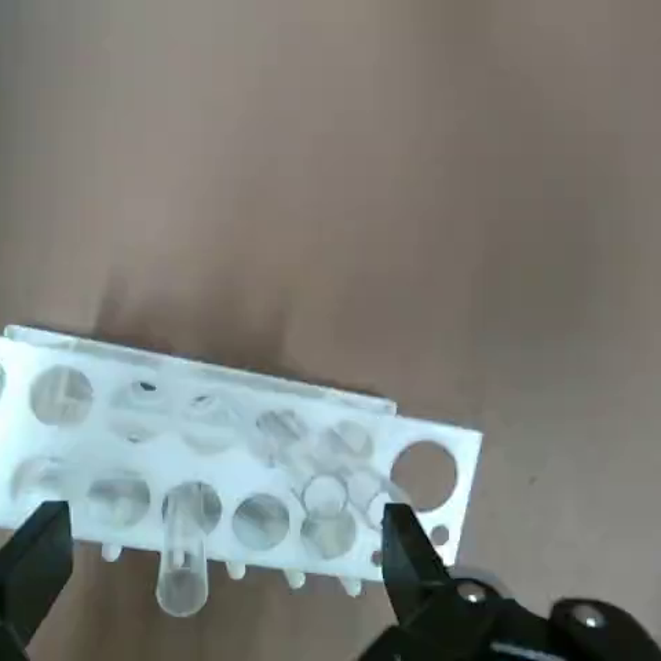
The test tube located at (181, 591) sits 0.034 metres from the gripper's fingertips.
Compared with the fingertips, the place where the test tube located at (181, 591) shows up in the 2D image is lower.
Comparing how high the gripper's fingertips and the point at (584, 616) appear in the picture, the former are higher.
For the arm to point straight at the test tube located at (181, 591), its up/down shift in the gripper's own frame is 0.030 metres down.
